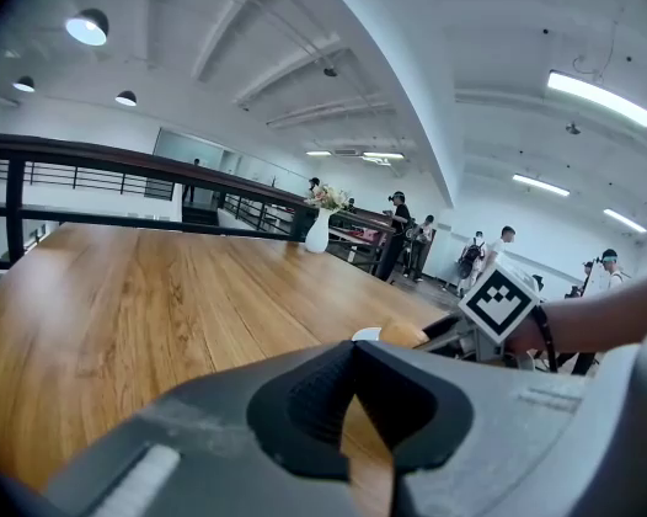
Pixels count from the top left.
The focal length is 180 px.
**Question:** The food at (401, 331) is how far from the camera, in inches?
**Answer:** around 10.6in

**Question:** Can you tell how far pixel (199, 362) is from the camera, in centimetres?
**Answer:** around 19.0cm

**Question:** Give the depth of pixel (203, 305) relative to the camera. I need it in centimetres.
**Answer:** around 28.7cm

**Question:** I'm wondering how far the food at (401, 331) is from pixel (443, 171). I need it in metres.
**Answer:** around 3.261m

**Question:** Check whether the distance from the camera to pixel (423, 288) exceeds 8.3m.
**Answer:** no

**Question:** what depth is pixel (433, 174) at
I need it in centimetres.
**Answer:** around 263.9cm

